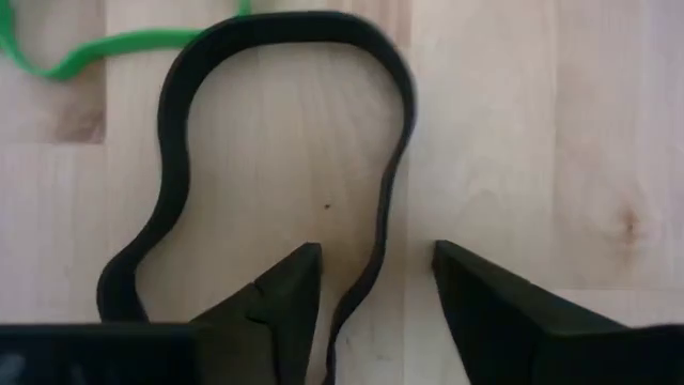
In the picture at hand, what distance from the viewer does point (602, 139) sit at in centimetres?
9.4

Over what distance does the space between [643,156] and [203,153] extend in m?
0.118

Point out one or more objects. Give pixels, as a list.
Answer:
- green band [97, 48]

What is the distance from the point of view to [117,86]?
8.6 cm

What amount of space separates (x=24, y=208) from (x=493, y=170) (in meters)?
0.120

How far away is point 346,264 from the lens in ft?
0.299

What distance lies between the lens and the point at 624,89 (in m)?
0.092

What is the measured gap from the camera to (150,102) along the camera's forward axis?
3.41 inches

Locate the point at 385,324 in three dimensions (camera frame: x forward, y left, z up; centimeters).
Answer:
(8.8, -1.1, -3.3)

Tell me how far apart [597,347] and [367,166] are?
58 millimetres

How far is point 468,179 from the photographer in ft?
0.280

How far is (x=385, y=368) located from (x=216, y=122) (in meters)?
0.077

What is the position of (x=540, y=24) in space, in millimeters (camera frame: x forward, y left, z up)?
(89, -51, 44)

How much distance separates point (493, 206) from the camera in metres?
0.090

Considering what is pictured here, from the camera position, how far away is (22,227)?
8.8 centimetres
